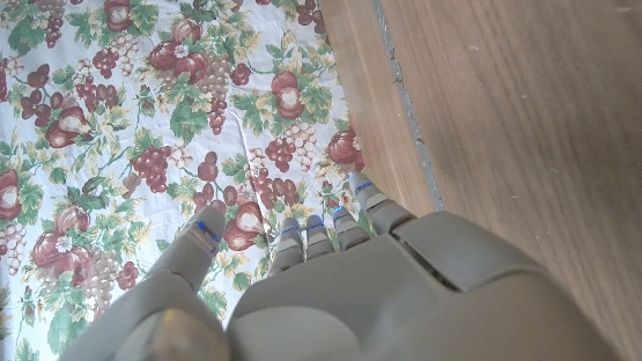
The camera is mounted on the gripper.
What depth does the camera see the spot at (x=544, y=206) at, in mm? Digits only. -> 133
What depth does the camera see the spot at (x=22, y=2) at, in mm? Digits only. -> 570
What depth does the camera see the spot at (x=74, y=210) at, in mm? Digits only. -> 486
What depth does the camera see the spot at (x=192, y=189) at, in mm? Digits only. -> 495
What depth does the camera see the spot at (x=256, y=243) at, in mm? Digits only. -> 480
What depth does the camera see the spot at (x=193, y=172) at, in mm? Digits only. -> 501
